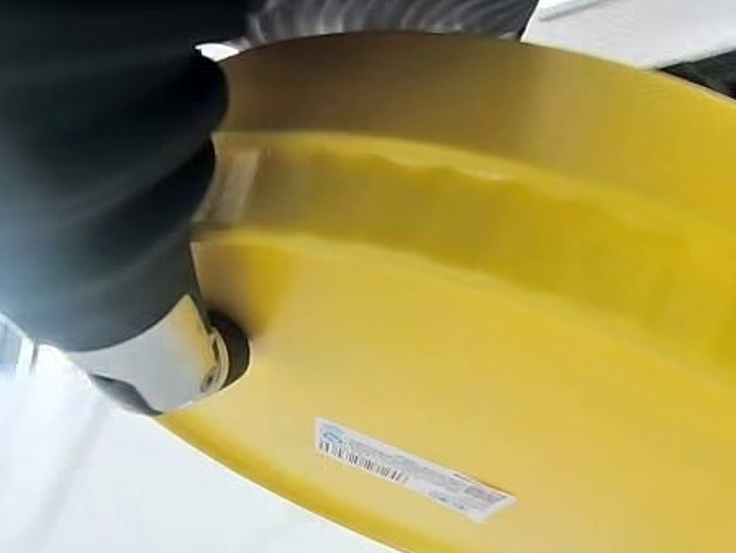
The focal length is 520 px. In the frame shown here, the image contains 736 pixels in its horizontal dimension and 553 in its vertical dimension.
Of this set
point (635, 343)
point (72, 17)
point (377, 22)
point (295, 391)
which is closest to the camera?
point (72, 17)

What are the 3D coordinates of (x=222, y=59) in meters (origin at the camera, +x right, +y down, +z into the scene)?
(-0.027, -0.040, 0.094)

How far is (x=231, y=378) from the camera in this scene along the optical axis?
0.12 metres

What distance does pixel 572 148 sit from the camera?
0.238 ft

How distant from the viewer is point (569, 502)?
5.72 inches

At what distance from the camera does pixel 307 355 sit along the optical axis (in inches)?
5.05

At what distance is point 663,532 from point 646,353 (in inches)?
3.83

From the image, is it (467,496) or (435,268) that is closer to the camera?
(435,268)

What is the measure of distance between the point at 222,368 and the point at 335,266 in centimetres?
3.8

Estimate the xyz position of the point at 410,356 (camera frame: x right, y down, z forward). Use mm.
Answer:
(9, 17, 113)

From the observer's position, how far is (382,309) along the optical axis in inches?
4.03

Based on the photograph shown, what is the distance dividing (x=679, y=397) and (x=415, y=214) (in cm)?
5.6

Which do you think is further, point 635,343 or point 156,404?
point 156,404

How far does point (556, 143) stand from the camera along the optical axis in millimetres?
73

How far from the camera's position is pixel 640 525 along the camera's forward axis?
141 millimetres

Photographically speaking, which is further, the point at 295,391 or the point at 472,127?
the point at 295,391

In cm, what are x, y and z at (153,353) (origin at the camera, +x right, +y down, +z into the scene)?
(-3.6, 1.3, 8.6)

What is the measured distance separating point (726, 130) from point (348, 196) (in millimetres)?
54

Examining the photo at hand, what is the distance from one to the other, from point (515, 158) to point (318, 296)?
52 millimetres

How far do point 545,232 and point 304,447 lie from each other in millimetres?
132

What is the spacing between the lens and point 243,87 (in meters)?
0.09

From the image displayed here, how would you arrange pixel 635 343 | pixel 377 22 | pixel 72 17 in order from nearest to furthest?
pixel 72 17, pixel 635 343, pixel 377 22

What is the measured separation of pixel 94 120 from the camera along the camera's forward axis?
0.05 meters
